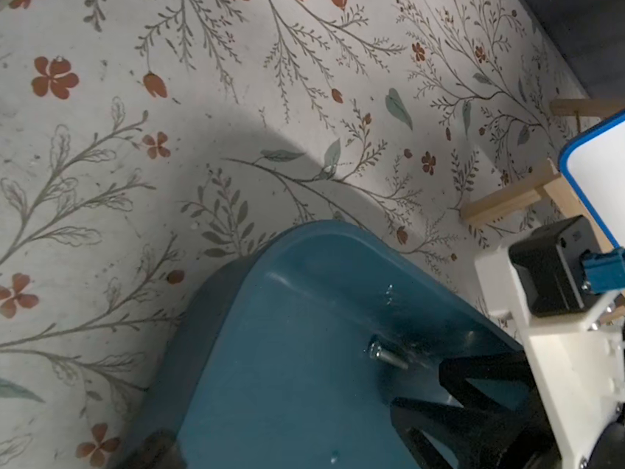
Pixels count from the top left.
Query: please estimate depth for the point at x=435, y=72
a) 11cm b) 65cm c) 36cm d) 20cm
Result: c
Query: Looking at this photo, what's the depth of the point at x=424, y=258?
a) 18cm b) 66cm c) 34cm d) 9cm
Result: c
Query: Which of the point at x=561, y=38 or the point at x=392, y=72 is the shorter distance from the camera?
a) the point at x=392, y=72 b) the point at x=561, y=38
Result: a
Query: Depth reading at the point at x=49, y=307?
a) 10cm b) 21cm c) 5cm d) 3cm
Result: b
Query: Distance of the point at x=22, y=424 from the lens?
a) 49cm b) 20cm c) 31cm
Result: b
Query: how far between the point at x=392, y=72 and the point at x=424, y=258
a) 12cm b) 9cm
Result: a
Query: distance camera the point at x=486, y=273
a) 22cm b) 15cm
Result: a
